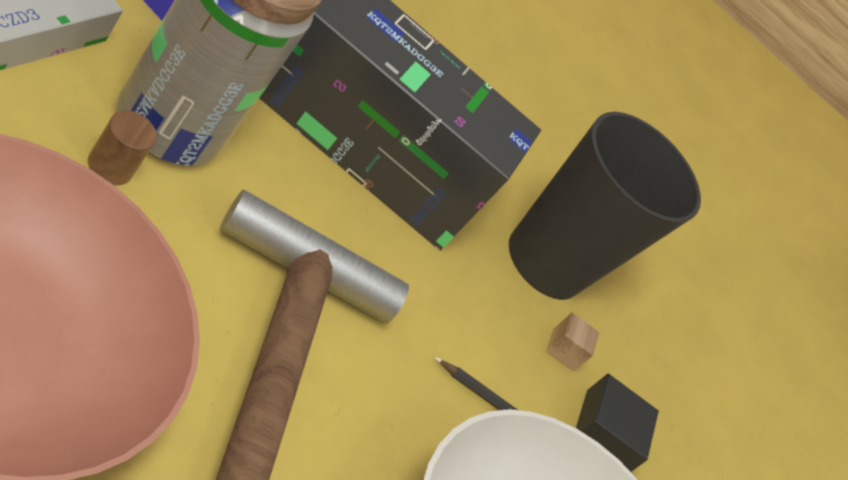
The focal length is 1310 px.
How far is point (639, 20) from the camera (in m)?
1.17
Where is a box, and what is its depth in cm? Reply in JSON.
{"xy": [400, 114], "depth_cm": 78.8}
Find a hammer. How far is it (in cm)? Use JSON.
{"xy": [293, 322], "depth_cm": 69.3}
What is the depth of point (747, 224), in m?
1.06
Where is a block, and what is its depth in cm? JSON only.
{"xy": [572, 342], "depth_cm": 81.9}
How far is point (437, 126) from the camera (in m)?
0.78
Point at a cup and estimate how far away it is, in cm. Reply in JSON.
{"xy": [599, 211], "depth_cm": 80.1}
